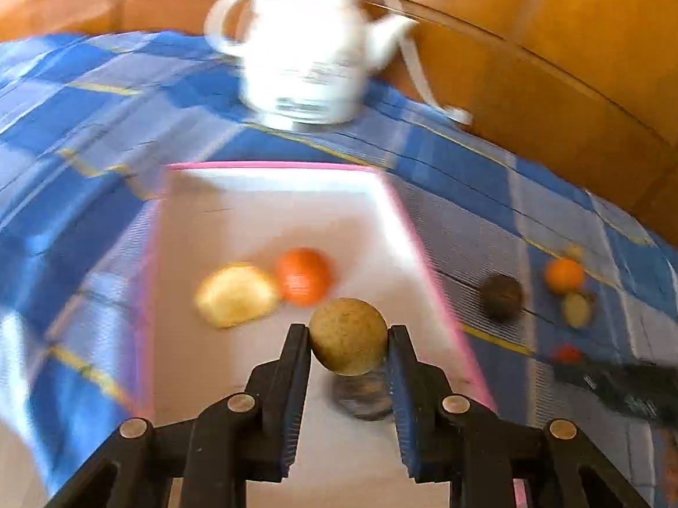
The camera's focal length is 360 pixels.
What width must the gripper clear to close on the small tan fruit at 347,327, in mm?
25 mm
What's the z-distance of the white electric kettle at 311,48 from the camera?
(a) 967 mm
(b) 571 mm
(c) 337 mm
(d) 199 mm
c
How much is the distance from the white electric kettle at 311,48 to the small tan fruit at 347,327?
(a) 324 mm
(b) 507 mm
a
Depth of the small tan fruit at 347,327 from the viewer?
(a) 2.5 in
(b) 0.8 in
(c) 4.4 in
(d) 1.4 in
c
